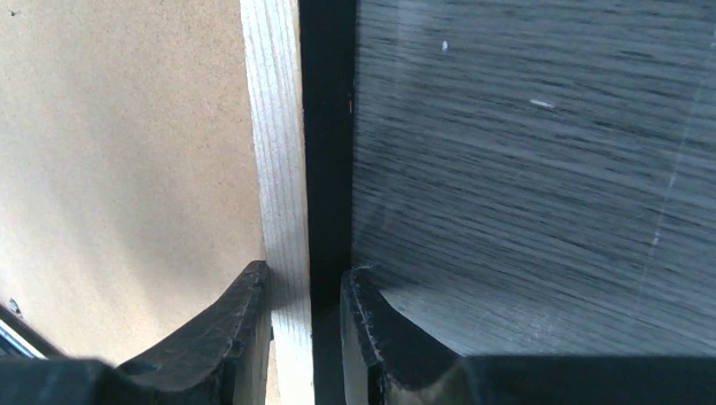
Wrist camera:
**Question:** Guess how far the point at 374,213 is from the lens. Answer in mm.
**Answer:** Around 131 millimeters.

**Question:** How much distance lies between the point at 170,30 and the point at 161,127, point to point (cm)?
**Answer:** I'd say 3.3 centimeters.

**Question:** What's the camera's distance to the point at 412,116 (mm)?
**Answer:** It's 111 millimeters away.

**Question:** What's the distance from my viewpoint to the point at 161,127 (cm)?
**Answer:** Roughly 14.7 centimeters from the viewpoint.

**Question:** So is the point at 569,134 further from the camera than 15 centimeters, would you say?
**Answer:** No.

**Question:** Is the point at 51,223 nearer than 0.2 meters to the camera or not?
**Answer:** No.

